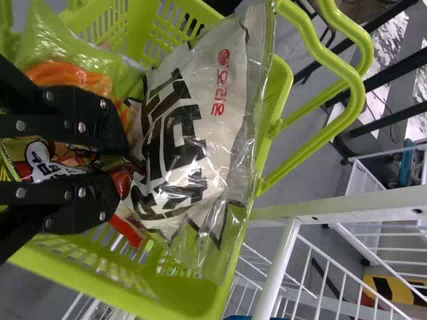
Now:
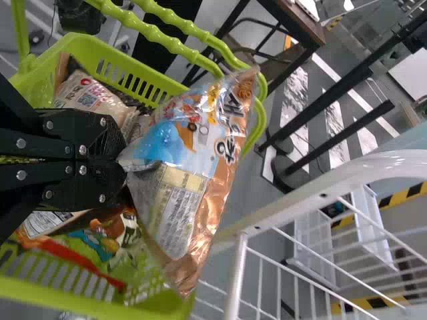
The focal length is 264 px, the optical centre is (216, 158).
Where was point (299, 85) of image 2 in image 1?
[393, 32]
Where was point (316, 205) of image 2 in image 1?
[401, 219]
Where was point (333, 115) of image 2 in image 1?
[426, 75]
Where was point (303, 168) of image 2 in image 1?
[372, 133]
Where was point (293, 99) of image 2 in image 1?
[380, 49]
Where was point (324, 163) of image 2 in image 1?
[399, 130]
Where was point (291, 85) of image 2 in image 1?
[382, 31]
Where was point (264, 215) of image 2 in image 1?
[327, 209]
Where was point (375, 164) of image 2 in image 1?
out of view
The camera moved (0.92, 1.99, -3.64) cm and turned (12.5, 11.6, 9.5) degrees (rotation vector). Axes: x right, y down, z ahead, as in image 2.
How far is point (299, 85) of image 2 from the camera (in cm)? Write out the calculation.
In image 1: (393, 32)
Lens distortion: small
With the camera's turn undone = (393, 32) rotated by (-12.5, -11.6, -9.5) degrees = (300, 87)
Parallax in y = 87 - 85 = 2 px, too small to triangulate
Depth ≈ 340.3 cm
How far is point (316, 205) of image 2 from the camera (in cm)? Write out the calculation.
In image 1: (401, 219)
Lens distortion: small
With the camera's turn undone = (401, 219) rotated by (-12.5, -11.6, -9.5) degrees = (350, 246)
Parallax in y = 246 - 205 = 41 px
Pixels from centre = 246 - 158 = 88 px
Depth = (focal length · move down - pixels from centre · move ahead) / parallax = (264 · 1.99 - 88 · (-3.64)) / 41 = (525.36 - (-320.32)) / 41 = 845.68 / 41 = 20.6 cm
